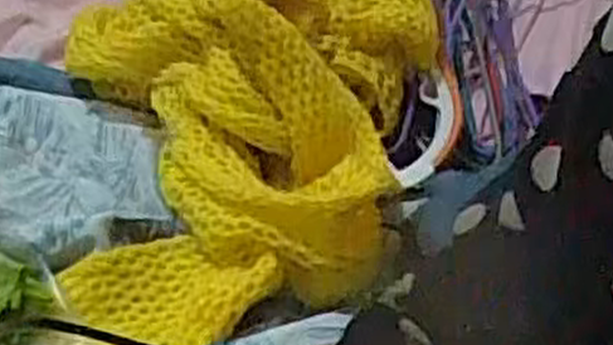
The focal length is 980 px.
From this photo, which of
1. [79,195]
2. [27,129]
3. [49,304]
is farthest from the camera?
[27,129]

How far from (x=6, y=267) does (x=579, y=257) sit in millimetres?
319

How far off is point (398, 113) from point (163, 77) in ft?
0.476

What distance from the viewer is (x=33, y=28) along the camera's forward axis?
692mm

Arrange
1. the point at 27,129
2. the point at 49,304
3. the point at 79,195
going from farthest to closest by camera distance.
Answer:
1. the point at 27,129
2. the point at 79,195
3. the point at 49,304

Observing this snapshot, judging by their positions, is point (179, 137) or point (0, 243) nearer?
point (0, 243)

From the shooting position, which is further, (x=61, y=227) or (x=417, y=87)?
(x=417, y=87)

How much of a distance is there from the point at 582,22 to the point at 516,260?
49.6 centimetres

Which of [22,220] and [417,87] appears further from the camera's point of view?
[417,87]

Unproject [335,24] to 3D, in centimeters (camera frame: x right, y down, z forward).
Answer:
(1.8, -9.0, 59.7)

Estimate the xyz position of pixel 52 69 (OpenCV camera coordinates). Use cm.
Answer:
(-17.1, -6.9, 65.1)

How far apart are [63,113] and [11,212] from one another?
0.359 ft

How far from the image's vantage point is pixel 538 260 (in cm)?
25.8

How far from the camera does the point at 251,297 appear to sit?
0.487m

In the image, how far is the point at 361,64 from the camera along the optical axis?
1.965 feet

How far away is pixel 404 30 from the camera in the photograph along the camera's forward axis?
0.615 metres

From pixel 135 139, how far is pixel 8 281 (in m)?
0.137

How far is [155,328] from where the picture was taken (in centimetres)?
49.2

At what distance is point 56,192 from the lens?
54.3cm

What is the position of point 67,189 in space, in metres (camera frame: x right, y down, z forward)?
(-0.134, 0.010, 0.547)

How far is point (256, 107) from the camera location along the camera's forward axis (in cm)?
55.5

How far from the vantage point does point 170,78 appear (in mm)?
589

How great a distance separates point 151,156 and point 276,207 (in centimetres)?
11.5
